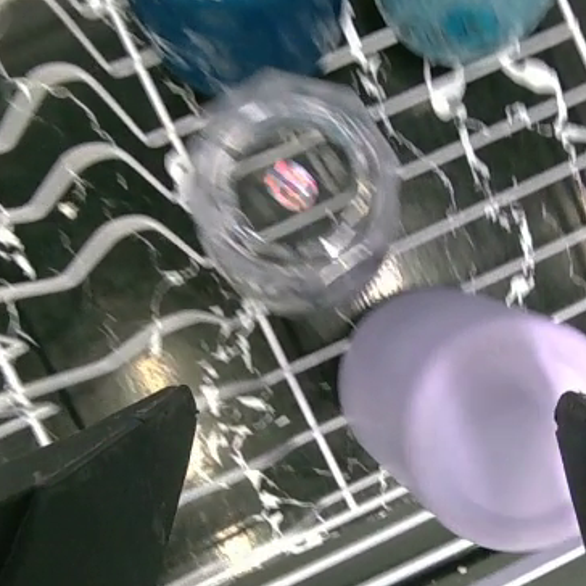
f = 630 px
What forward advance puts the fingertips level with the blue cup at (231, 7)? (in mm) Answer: Roughly 124 mm.
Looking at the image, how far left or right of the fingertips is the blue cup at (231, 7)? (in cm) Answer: Roughly 4.8 cm left for the blue cup at (231, 7).
